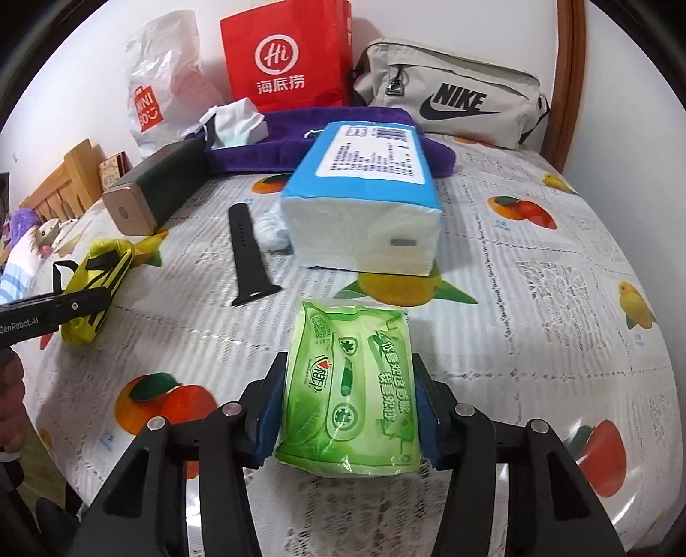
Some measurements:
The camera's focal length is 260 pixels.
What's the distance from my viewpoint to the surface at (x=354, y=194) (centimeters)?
12.9 cm
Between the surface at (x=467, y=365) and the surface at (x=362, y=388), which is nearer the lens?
the surface at (x=362, y=388)
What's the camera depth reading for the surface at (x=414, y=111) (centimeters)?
36.0 cm
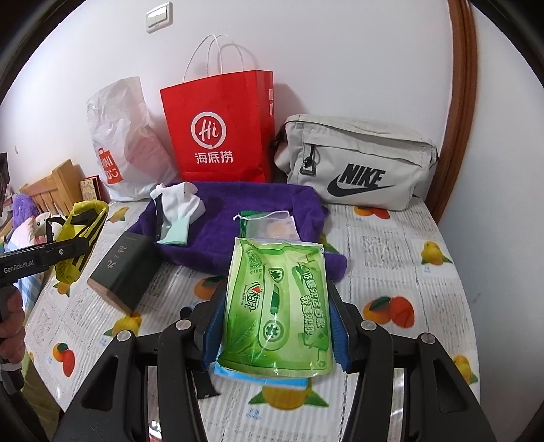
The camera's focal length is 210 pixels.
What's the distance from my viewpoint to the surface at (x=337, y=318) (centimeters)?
8.3 cm
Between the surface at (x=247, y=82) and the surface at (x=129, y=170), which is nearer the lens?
the surface at (x=247, y=82)
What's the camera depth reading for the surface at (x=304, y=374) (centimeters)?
7.0 cm
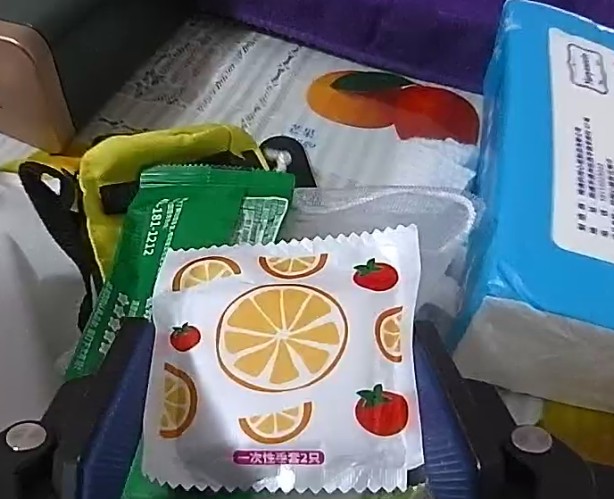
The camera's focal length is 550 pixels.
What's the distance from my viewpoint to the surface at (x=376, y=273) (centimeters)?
12.8 cm
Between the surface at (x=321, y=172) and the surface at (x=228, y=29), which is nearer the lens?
the surface at (x=321, y=172)
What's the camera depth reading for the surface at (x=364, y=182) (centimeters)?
22.6 cm
